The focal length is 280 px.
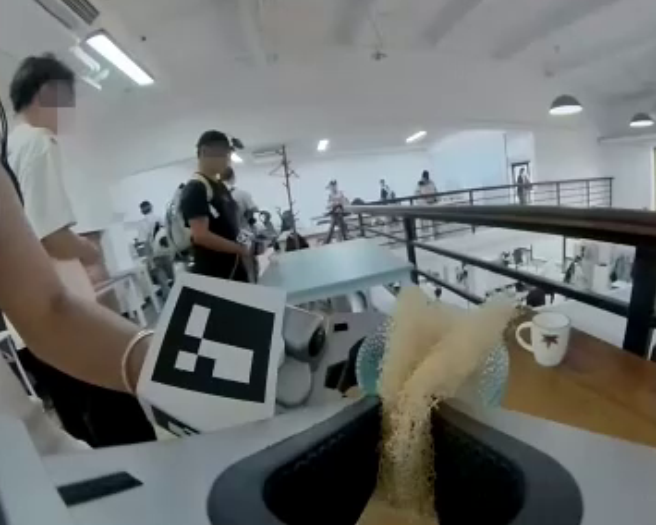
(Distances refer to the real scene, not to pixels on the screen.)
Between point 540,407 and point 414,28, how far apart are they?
4.491 metres

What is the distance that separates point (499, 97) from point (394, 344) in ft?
17.396

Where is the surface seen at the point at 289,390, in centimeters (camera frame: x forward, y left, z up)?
(15.2, 2.4, -7.1)

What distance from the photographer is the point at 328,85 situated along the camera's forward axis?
12.428 ft

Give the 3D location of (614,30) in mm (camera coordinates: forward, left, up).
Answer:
(1838, -3659, 3331)

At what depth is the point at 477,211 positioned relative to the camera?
95.4cm

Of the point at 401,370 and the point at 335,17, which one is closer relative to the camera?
the point at 401,370

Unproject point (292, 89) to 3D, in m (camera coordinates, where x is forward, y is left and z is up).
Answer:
(3.810, 0.612, 2.500)

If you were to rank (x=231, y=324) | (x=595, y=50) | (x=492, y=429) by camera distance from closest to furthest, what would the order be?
(x=492, y=429) → (x=231, y=324) → (x=595, y=50)

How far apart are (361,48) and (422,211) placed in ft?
11.731

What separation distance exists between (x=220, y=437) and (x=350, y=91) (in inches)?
178.89

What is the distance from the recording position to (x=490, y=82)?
358.9 cm

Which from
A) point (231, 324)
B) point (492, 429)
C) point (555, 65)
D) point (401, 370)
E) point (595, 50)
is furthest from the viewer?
point (555, 65)

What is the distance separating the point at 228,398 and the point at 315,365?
0.205ft

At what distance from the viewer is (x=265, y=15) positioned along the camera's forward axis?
113.56 inches

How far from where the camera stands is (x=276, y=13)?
112.86 inches

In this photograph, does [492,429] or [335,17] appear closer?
[492,429]

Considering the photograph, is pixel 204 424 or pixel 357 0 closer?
pixel 204 424

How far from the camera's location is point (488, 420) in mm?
71

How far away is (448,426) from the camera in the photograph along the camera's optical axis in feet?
0.246

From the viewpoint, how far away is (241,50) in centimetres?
342.0

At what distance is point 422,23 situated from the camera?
9.672ft

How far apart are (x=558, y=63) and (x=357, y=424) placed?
223.35 inches
